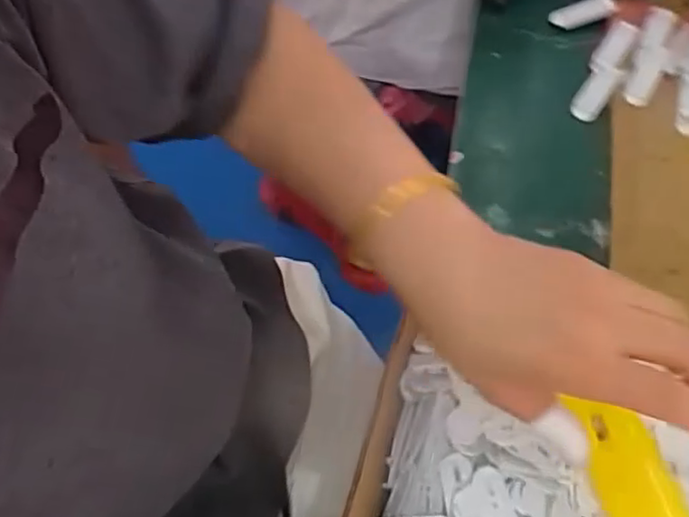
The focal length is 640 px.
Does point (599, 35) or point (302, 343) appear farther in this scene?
point (599, 35)

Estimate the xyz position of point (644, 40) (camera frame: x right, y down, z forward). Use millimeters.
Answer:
(267, -194, 558)

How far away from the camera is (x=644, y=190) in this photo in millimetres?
513

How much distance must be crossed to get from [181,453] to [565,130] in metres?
0.407

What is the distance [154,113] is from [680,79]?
45.6cm

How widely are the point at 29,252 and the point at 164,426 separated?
10.8 cm

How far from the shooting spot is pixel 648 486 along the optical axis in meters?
0.318

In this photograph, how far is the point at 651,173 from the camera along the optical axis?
515 mm

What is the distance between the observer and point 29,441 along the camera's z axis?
232mm

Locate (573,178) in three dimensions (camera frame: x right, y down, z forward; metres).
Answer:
(0.190, -0.066, 0.520)

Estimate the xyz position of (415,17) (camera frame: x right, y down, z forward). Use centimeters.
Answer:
(9.1, -30.6, 80.7)

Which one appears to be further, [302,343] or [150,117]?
[302,343]

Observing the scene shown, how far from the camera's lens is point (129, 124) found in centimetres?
30.0

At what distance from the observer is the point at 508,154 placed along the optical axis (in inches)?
21.02

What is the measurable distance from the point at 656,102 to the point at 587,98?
0.057m

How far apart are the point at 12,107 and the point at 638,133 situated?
0.475 m

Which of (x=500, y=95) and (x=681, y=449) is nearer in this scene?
(x=681, y=449)

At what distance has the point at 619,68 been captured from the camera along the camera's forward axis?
55.4 cm

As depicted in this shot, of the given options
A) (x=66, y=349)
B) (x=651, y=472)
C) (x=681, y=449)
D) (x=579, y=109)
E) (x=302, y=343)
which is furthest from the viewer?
(x=579, y=109)

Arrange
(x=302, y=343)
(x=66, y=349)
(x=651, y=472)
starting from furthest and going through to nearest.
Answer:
(x=302, y=343), (x=651, y=472), (x=66, y=349)

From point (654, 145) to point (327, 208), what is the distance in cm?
33.7

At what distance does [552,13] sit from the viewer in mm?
598

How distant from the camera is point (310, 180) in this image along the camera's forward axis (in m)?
0.328
